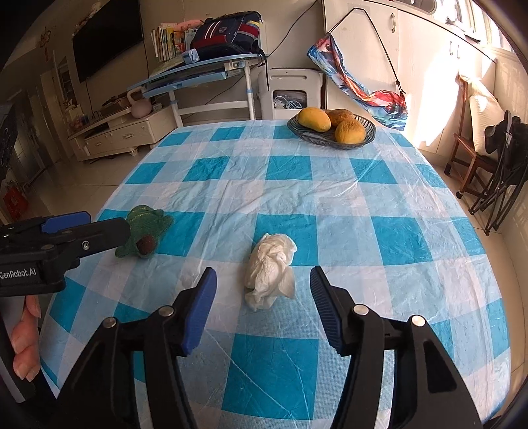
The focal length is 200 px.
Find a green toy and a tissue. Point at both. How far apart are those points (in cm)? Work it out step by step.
Green toy: at (147, 233), depth ≈ 15.8 cm
Tissue: at (270, 270), depth ≈ 12.9 cm
Difference across the image ≈ 10.9 cm
Depth difference = 15.8 − 12.9 = 2.9 cm
Straight-line distance = √(difference across the image² + depth difference²) = √(10.9² + 2.9²) = 11.3 cm
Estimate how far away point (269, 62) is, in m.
1.028
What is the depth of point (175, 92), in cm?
126.1
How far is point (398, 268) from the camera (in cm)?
13.6
